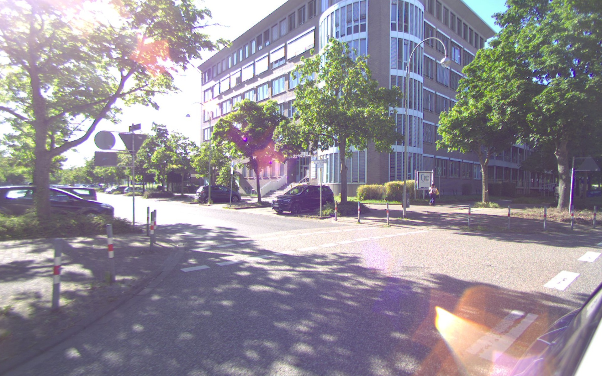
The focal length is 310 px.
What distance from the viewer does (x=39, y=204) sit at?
9.25 meters

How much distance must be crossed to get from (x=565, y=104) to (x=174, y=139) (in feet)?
113

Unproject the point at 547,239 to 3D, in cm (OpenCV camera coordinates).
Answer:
(754, 159, 936)

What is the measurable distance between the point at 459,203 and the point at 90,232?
76.6 ft

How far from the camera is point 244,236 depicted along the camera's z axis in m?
9.50

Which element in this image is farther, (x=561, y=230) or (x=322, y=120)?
(x=322, y=120)

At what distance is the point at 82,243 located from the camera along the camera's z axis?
7.64 m

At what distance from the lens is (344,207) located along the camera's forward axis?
16.5m

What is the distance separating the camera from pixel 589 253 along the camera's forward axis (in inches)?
287

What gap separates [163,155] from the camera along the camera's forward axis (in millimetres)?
36160

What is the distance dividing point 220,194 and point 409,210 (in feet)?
55.5

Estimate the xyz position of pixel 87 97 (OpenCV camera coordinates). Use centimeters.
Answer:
(-641, -255, 955)

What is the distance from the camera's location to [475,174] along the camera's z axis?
140 ft

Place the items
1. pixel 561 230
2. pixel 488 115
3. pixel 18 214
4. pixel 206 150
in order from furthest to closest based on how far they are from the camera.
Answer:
1. pixel 206 150
2. pixel 488 115
3. pixel 561 230
4. pixel 18 214

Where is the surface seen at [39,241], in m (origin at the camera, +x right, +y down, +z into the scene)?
(-6.41, 1.36, 7.74)

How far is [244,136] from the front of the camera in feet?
70.7

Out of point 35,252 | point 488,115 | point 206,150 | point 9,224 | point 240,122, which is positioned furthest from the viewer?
point 206,150

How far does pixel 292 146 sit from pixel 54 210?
15708 mm

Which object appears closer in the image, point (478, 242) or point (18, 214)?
point (478, 242)

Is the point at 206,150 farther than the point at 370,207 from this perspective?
Yes

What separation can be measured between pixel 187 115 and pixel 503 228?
2223 centimetres

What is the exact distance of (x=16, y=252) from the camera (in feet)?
21.3

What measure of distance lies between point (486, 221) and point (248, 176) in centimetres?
3687
